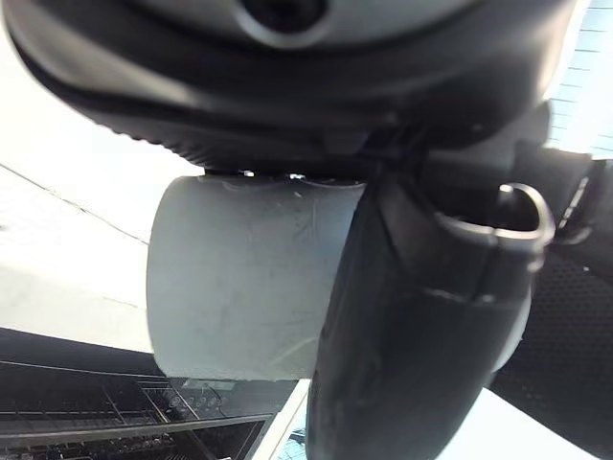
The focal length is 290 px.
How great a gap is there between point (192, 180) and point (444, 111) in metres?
0.064

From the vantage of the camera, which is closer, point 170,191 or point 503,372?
point 170,191

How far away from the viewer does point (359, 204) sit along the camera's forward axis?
7.0cm

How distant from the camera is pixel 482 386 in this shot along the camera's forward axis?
6.1cm

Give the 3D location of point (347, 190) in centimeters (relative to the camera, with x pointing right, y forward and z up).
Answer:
(0.8, 7.8, 1.4)

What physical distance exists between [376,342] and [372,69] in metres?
0.050

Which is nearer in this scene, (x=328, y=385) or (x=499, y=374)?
(x=328, y=385)

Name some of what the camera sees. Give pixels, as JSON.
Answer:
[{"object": "cup", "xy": [239, 279]}]

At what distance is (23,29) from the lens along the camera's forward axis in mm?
44

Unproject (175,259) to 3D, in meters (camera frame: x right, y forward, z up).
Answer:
(-0.037, 0.076, -0.005)

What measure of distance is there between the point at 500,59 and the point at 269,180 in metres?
0.056

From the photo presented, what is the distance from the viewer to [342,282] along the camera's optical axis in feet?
0.221

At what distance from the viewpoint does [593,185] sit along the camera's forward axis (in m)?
0.130

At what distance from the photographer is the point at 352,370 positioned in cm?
6.4

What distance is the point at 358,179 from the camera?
8.0cm

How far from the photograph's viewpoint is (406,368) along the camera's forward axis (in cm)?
6.0

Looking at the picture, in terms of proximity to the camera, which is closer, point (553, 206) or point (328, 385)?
point (328, 385)

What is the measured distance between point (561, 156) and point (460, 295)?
0.129 metres
